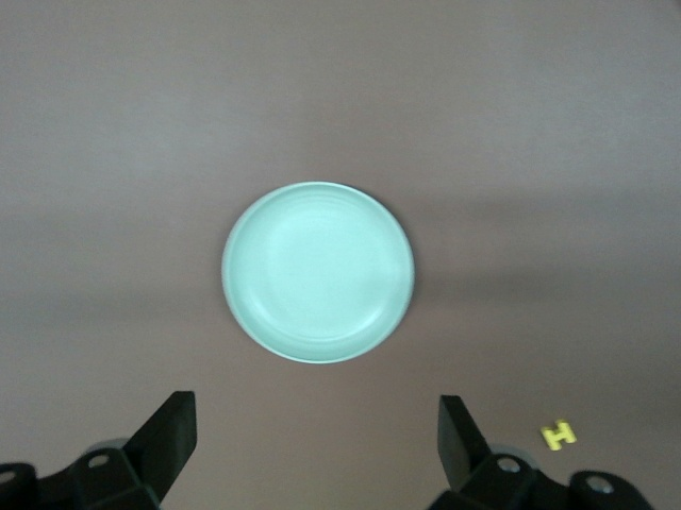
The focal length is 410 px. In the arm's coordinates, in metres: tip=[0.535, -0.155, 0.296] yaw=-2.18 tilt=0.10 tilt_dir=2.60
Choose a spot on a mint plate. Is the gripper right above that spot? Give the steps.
Mint plate: at (318, 272)
Going straight down, the gripper lands at: (332, 265)
Gap right in the picture: about -0.016 m
Gap up in the picture: about -0.007 m
Picture right, in the arm's axes = (cos(yaw), sin(yaw)) = (cos(-2.18), sin(-2.18)) = (-0.572, -0.820)
Picture up, in the arm's axes = (-sin(yaw), cos(yaw)) = (0.820, -0.572)
Move = gap right * picture right + gap up * picture up = -0.016 * (-0.572, -0.820) + (-0.007) * (0.820, -0.572) = (0.003, 0.017) m
Target = tip + move = (0.535, -0.155) + (0.003, 0.017) = (0.538, -0.138) m
Length of the move = sqrt(0.003^2 + 0.017^2) = 0.017 m
Lined up (within 0.02 m)? 0.017 < 0.02, so yes
